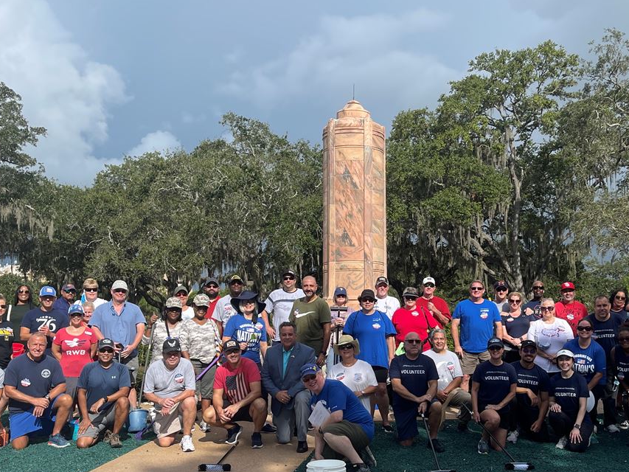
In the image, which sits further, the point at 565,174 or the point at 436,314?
the point at 565,174

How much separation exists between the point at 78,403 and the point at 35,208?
2397cm

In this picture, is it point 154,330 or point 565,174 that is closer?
point 154,330

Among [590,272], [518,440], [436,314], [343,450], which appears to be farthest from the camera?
[590,272]

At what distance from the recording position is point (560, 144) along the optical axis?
3172cm

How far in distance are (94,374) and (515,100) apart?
2792 centimetres

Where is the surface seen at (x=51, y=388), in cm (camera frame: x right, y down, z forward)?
(-279, 163, 829)

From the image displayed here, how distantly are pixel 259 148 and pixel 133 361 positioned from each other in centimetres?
3124

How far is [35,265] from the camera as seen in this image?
114 feet

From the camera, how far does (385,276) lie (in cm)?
1257

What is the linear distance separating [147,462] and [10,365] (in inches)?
78.5

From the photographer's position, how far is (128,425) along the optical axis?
8721 mm

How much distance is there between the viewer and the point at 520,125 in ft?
108

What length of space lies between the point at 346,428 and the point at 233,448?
5.59 ft

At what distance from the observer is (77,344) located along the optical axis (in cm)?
877

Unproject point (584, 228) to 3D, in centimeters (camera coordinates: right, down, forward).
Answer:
(916, -27, 2539)

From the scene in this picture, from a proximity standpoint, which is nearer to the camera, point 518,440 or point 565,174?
point 518,440

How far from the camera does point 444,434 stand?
8.25m

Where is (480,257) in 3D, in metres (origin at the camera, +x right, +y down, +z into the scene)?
(7.18, 0.90, 32.61)

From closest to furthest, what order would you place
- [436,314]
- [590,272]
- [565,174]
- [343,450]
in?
[343,450] < [436,314] < [565,174] < [590,272]

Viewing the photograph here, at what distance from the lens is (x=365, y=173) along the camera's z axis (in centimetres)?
1373

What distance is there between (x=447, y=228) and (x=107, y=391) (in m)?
25.2

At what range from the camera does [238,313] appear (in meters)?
9.04
